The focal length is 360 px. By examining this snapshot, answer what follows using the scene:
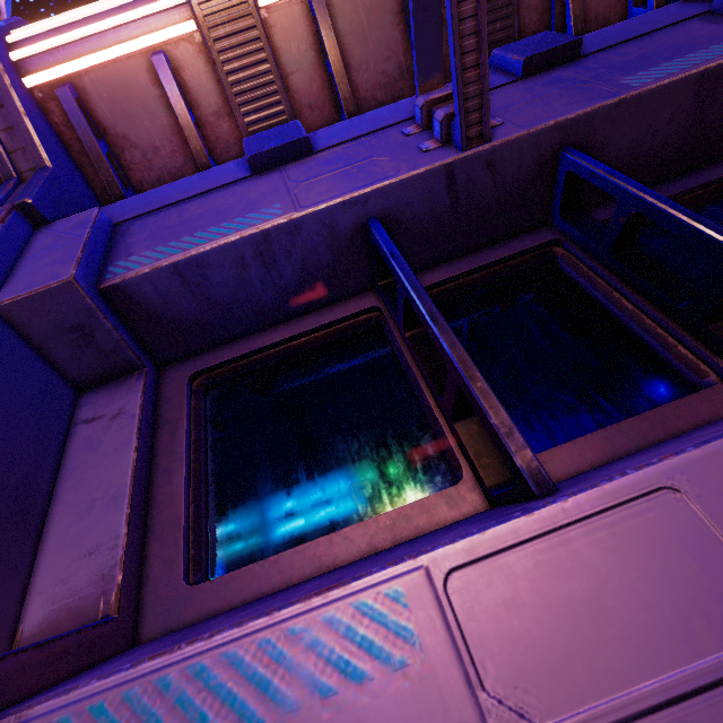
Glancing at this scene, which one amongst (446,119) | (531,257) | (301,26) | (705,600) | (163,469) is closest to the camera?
(705,600)

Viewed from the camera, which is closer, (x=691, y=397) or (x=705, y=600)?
(x=705, y=600)

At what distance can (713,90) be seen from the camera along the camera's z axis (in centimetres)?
204

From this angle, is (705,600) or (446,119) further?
(446,119)

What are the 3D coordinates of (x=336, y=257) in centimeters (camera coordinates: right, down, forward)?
(-15, -60, 207)

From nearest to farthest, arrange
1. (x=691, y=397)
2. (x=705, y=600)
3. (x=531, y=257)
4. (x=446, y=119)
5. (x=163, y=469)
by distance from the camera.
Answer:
(x=705, y=600), (x=691, y=397), (x=163, y=469), (x=446, y=119), (x=531, y=257)

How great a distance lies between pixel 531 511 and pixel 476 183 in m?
1.80

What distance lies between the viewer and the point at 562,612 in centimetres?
73

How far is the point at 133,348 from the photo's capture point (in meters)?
2.00

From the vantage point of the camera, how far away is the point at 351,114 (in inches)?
106

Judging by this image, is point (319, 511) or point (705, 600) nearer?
point (705, 600)

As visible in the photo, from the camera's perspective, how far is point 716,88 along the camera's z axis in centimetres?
204

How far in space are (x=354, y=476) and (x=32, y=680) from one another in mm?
1178

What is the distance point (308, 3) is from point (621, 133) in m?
2.26

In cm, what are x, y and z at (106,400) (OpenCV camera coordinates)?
(-138, 21, 195)

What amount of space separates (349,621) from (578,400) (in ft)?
4.81

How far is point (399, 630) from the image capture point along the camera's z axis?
0.76 metres

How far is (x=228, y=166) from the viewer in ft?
8.05

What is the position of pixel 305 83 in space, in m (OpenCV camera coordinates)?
(-0.42, -2.11, 2.74)

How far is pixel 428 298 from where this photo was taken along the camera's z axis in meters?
1.53

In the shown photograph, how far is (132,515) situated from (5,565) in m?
0.43

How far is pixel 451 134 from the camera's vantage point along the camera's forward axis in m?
1.99

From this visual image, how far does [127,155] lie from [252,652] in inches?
130
